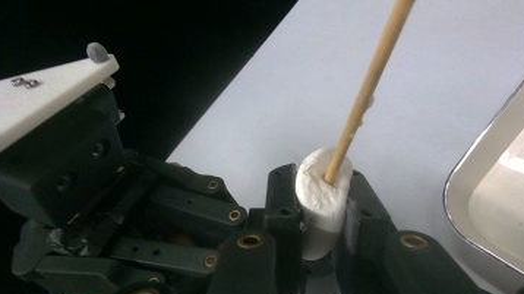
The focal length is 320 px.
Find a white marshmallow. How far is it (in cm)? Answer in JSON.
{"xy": [322, 198], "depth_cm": 9.0}
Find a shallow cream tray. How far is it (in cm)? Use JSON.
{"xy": [518, 190], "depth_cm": 16.5}
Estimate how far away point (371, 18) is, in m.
0.31
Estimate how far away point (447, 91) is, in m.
0.22
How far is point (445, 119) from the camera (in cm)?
21.2
